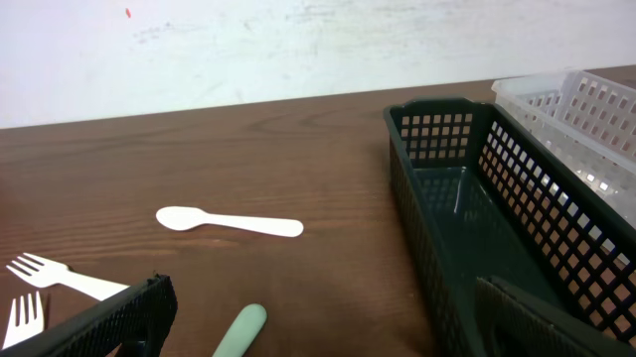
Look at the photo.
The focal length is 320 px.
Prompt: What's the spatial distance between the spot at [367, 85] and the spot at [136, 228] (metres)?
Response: 0.453 metres

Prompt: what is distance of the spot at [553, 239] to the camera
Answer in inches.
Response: 10.8 inches

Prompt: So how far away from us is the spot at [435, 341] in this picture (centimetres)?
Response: 23.8 centimetres

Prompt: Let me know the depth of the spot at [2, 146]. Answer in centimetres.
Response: 52.0 centimetres

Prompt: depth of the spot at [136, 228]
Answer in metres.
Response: 0.348 metres

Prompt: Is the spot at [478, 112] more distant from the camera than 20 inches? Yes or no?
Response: no

